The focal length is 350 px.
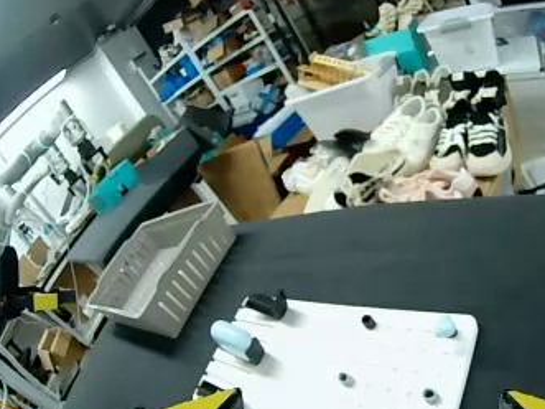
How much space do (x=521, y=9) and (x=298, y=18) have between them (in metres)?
2.161

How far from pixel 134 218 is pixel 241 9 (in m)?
2.742

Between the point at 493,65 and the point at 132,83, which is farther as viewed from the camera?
the point at 132,83

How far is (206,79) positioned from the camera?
416.4 cm

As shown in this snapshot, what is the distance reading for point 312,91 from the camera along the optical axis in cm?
140.3

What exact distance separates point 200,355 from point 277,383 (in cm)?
16.5

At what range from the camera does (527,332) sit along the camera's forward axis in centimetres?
20.6

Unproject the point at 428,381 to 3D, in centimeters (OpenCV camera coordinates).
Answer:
(11.7, 13.7, 22.3)

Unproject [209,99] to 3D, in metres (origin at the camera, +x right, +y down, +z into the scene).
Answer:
(-0.894, -1.404, 4.513)

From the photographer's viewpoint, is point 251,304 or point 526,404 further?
point 251,304

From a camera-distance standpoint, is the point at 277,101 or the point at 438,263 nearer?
the point at 438,263

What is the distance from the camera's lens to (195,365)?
0.429 m

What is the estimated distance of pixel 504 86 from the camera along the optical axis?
0.944 metres

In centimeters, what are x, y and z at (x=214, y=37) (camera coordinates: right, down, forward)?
(-77.6, -193.5, 370.4)

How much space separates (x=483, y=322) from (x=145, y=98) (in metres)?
5.500

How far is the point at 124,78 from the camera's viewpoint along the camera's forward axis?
4.735 metres

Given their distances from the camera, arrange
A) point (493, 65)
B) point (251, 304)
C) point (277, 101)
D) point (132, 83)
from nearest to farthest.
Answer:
1. point (251, 304)
2. point (493, 65)
3. point (277, 101)
4. point (132, 83)

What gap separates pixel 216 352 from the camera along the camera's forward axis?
409 millimetres

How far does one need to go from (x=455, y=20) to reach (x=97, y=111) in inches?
189.21

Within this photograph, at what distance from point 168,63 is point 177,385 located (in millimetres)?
4720

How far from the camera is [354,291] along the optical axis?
360mm

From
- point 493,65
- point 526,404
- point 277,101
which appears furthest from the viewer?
point 277,101

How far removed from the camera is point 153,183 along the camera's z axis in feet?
5.452
